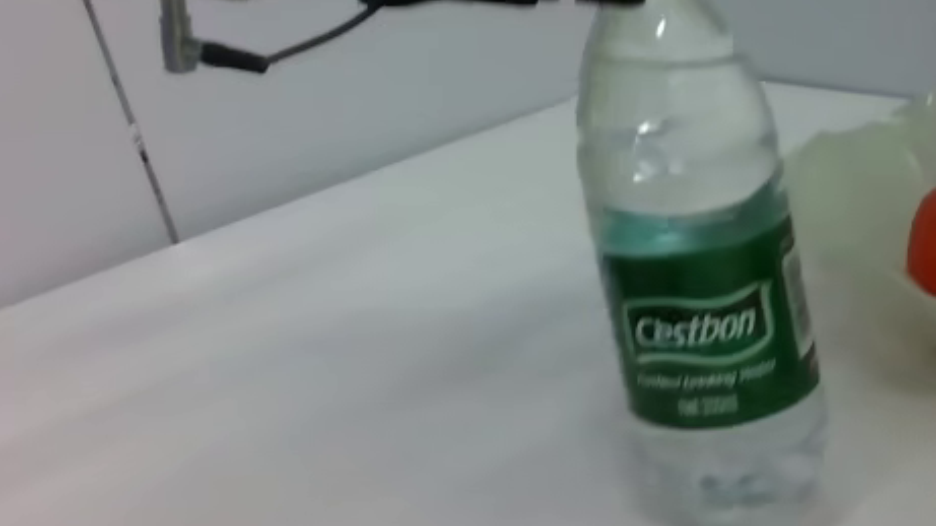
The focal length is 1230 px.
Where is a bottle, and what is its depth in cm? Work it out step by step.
Position in the image: (687, 202)
Endpoints: (596, 240), (786, 204)
Size in the image = sqrt((786 - 596)^2 + (240 - 204)^2) = 193 px
Physical size ≈ 5.4 cm
Distance = focal length * physical size / size in the image = 1230 * 5.4 / 193 = 34.4 cm
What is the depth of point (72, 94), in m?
0.813
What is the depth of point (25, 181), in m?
0.805
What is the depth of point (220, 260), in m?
0.785
